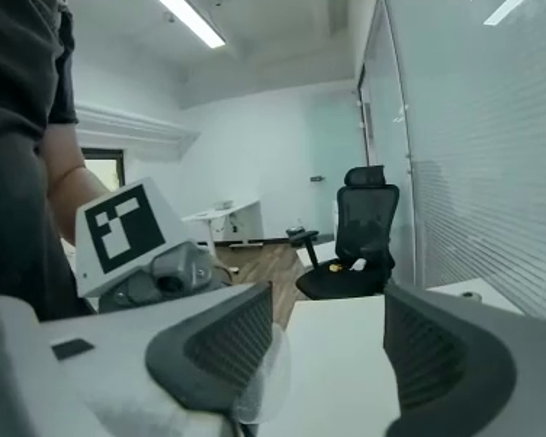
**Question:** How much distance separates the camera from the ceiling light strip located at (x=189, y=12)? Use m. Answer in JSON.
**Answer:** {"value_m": 1.55}

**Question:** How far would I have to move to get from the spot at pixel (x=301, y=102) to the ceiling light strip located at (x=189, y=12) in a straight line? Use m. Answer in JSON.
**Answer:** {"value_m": 1.96}

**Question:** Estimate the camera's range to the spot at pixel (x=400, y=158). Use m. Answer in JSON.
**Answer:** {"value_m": 1.23}

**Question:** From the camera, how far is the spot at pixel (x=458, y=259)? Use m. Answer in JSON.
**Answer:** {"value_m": 0.66}

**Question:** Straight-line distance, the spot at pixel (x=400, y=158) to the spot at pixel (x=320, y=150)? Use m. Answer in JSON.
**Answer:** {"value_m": 1.96}

